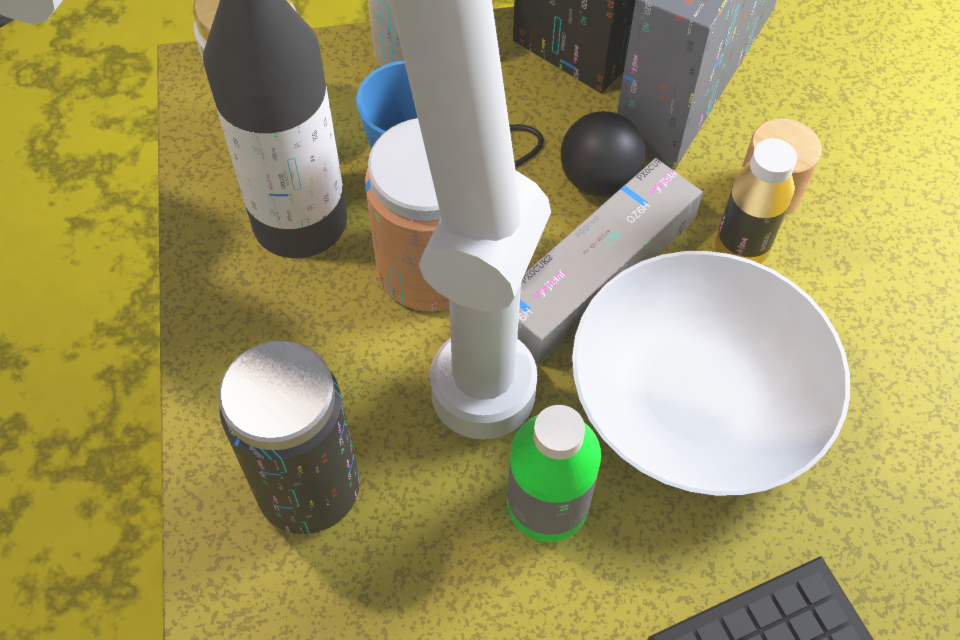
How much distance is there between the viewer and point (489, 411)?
0.77 meters

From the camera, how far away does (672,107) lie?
86.5 cm

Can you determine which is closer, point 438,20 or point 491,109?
point 438,20

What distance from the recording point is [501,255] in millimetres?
612

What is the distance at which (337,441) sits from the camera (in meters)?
0.68

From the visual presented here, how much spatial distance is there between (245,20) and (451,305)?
0.21 meters

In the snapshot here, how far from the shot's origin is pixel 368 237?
88.7 centimetres

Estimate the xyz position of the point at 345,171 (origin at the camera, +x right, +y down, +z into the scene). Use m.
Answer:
(-0.110, -0.122, 0.920)

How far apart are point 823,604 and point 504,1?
1.48 m

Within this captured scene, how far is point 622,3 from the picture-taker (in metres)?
0.89

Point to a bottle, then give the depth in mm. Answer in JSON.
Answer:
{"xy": [552, 474], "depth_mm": 681}

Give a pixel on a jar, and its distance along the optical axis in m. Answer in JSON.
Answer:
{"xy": [290, 435], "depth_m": 0.635}

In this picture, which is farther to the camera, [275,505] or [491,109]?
[275,505]

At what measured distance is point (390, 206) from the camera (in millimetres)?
750

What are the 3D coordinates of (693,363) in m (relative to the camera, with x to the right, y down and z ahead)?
(0.157, 0.032, 0.827)

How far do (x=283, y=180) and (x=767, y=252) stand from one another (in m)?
0.37

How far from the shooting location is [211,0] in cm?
80.5

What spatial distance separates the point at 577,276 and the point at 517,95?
0.21m

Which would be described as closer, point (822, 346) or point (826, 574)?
point (826, 574)
